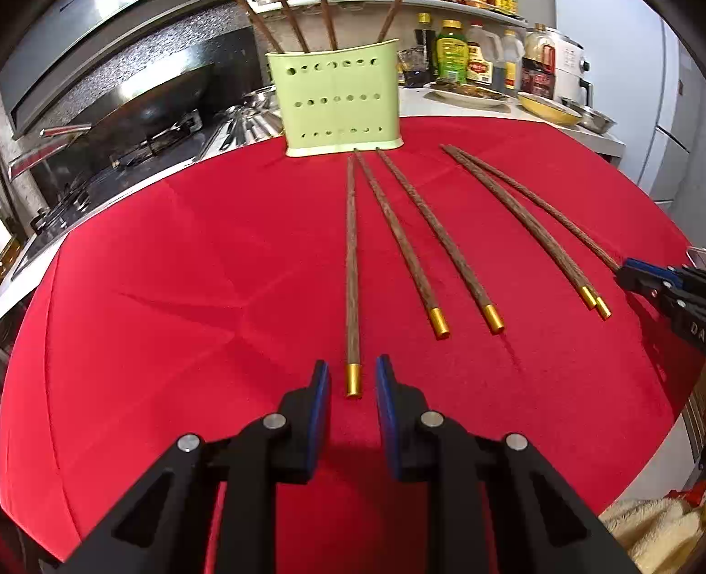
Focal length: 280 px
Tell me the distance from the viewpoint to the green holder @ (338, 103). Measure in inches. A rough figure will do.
I'd estimate 10 inches.
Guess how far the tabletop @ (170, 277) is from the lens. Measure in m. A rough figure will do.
I'd estimate 0.19 metres.
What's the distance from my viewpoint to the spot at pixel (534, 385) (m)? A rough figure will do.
I'd say 0.11 metres.
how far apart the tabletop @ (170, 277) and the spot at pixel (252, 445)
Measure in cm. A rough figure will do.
roughly 18 centimetres
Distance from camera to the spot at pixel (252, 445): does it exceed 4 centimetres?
yes
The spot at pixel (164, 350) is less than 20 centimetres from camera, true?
yes
